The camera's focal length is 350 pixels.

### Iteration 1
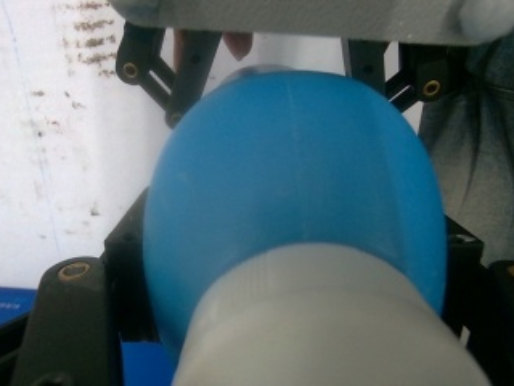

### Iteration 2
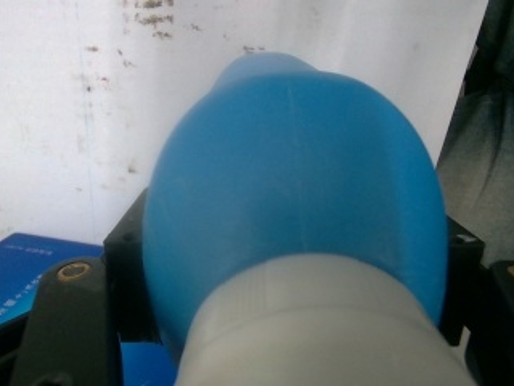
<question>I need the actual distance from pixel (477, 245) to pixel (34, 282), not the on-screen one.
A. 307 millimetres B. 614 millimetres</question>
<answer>A</answer>
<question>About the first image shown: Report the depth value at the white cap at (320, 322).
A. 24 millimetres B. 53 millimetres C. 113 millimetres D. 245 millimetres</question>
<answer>B</answer>
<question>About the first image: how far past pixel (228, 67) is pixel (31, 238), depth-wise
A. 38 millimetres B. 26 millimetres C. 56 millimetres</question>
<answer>C</answer>
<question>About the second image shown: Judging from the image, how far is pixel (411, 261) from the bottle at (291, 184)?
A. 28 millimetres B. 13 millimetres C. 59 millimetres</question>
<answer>A</answer>
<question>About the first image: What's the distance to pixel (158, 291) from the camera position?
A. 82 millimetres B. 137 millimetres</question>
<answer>A</answer>
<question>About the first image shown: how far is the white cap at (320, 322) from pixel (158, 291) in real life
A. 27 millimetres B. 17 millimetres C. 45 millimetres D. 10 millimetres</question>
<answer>C</answer>
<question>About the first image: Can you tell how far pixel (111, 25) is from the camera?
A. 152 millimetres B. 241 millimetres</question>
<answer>B</answer>
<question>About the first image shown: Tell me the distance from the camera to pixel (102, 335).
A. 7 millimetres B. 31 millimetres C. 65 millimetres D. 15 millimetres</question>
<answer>C</answer>
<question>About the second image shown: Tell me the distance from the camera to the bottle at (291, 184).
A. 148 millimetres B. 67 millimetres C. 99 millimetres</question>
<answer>B</answer>
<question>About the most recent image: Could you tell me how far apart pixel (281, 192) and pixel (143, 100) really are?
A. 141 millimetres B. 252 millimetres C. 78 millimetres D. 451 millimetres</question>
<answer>B</answer>
